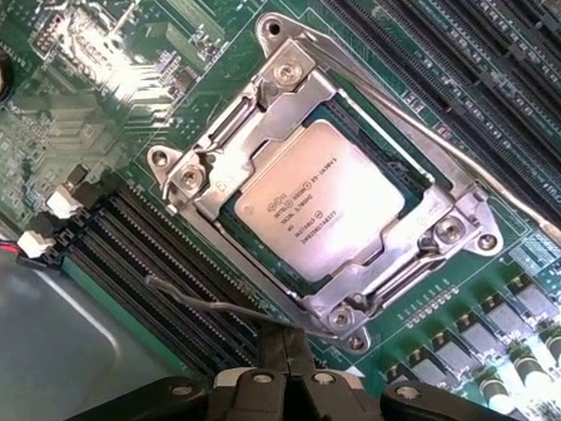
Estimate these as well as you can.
1. How far apart, point to point, are the CPU socket at 326,224 and the spot at pixel 24,95? (in mm)
115 mm
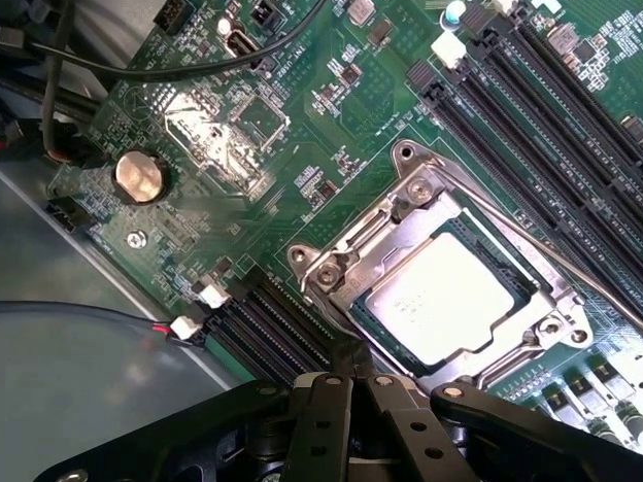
2. How far apart, point to point, are the cpu at 442,301 and the spot at pixel 479,39? (in mm)
87 mm
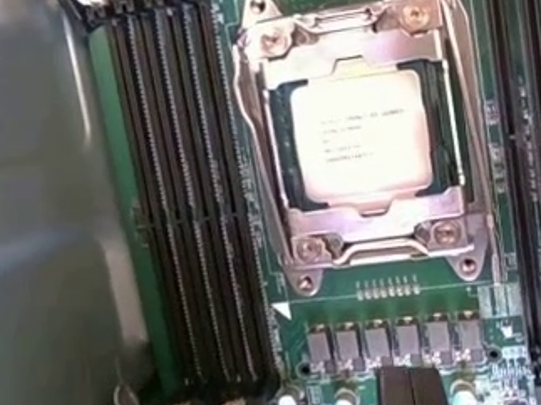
3. How far apart, point to point, are the cpu at 355,138 and the spot at pixel 190,230? (in mm)
68 mm
